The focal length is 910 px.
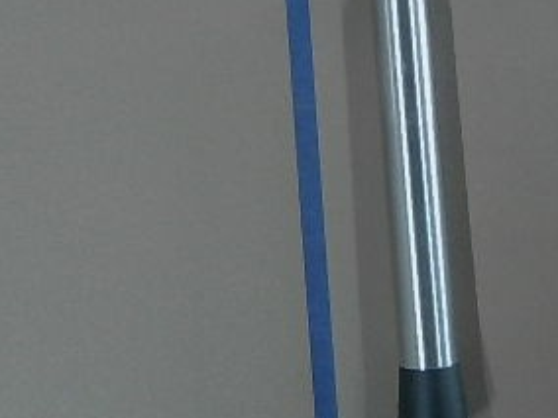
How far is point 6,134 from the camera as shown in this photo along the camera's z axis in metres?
0.397

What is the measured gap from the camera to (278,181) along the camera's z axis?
0.396 m

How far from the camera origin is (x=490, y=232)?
396 millimetres

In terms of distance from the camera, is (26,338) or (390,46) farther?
(26,338)

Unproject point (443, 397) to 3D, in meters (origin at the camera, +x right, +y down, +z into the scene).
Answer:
(0.068, 0.078, 0.381)

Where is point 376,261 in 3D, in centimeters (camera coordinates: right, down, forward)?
(4.2, 2.3, 39.8)

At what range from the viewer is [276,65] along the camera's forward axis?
0.392m

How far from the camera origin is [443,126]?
39.3cm

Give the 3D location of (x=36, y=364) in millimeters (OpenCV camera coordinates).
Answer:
(-101, 64, 405)

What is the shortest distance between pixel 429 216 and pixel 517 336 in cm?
7.0

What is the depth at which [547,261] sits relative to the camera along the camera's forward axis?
397 mm

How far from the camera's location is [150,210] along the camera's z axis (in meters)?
0.398

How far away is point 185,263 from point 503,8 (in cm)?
17.7

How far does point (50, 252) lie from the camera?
40.1cm

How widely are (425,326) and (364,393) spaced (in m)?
0.044

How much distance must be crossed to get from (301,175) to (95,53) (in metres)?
0.101

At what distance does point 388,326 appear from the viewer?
400 mm

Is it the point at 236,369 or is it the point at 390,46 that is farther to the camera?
the point at 236,369

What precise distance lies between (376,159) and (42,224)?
143mm

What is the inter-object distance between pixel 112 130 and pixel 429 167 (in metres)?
0.135
